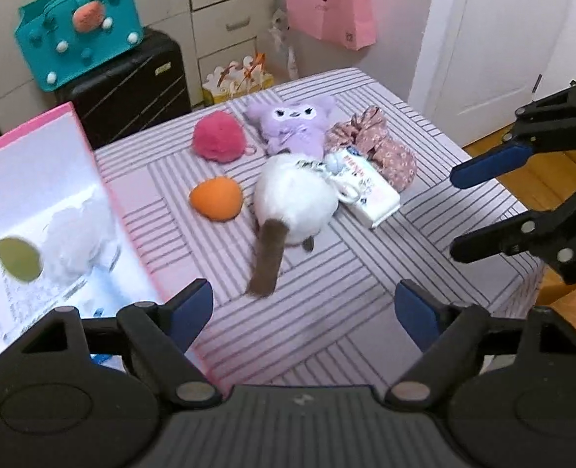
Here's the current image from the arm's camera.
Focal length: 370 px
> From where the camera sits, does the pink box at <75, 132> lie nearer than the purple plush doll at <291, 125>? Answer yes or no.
yes
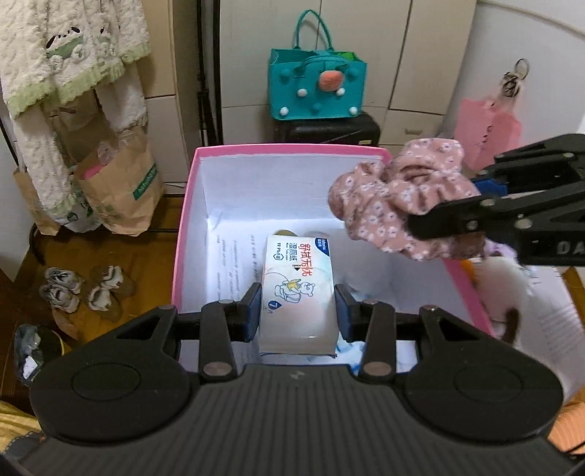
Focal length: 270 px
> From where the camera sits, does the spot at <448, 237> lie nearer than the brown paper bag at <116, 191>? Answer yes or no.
yes
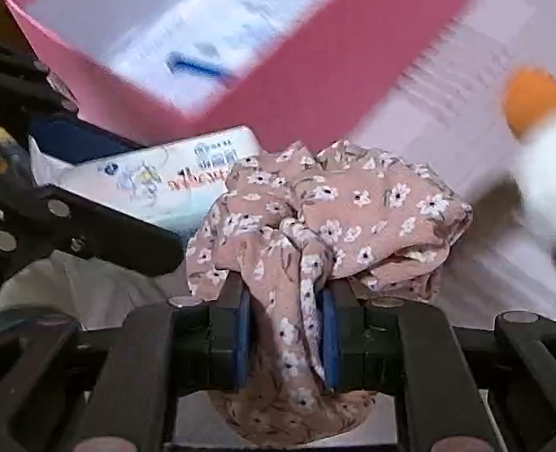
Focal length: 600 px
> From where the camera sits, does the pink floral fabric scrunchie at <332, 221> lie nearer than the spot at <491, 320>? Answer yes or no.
yes
